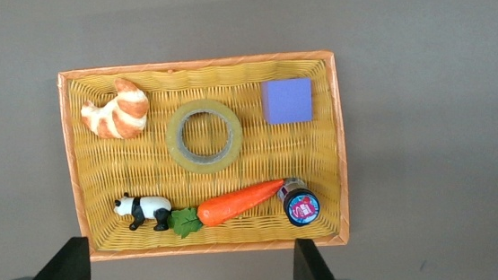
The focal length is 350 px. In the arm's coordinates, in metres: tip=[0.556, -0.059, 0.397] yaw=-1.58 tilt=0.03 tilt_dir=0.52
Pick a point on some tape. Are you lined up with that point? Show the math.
Tape: pixel (196, 163)
Where the gripper would land: (212, 151)
Offset right in the image ~ -0.023 m
Offset up in the image ~ -0.011 m
Image right, in the arm's axes = (cos(yaw), sin(yaw)) = (cos(-1.58), sin(-1.58)) = (-0.009, -1.000)
Image up, in the arm's axes = (-sin(yaw), cos(yaw)) = (1.000, -0.009)
Move = offset right * image right + offset up * image up = -0.023 * (-0.009, -1.000) + (-0.011) * (1.000, -0.009) = (-0.011, 0.023) m
New position = tip + move = (0.556, -0.059) + (-0.011, 0.023) = (0.545, -0.036) m
Length of the move = sqrt((-0.011)**2 + 0.023**2) = 0.025 m
Lined up (within 0.02 m)? 0.025 >= 0.02, so no
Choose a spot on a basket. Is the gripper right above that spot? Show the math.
Basket: pixel (108, 168)
Where the gripper would land: (212, 151)
Offset right in the image ~ -0.169 m
Offset up in the image ~ -0.023 m
Image right, in the arm's axes = (cos(yaw), sin(yaw)) = (cos(-1.58), sin(-1.58)) = (-0.009, -1.000)
Image up, in the arm's axes = (-sin(yaw), cos(yaw)) = (1.000, -0.009)
Move = offset right * image right + offset up * image up = -0.169 * (-0.009, -1.000) + (-0.023) * (1.000, -0.009) = (-0.021, 0.169) m
New position = tip + move = (0.556, -0.059) + (-0.021, 0.169) = (0.535, 0.110) m
Length of the move = sqrt((-0.021)**2 + 0.169**2) = 0.170 m
Lined up (within 0.02 m)? 0.170 >= 0.02, so no
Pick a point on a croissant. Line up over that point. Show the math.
Croissant: pixel (122, 118)
Where the gripper would land: (212, 151)
Offset right in the image ~ -0.129 m
Offset up in the image ~ 0.058 m
Image right, in the arm's axes = (cos(yaw), sin(yaw)) = (cos(-1.58), sin(-1.58)) = (-0.009, -1.000)
Image up, in the arm's axes = (-sin(yaw), cos(yaw)) = (1.000, -0.009)
Move = offset right * image right + offset up * image up = -0.129 * (-0.009, -1.000) + 0.058 * (1.000, -0.009) = (0.059, 0.128) m
New position = tip + move = (0.556, -0.059) + (0.059, 0.128) = (0.615, 0.069) m
Length of the move = sqrt(0.059**2 + 0.128**2) = 0.141 m
Already lined up (within 0.02 m)? 0.141 >= 0.02, so no
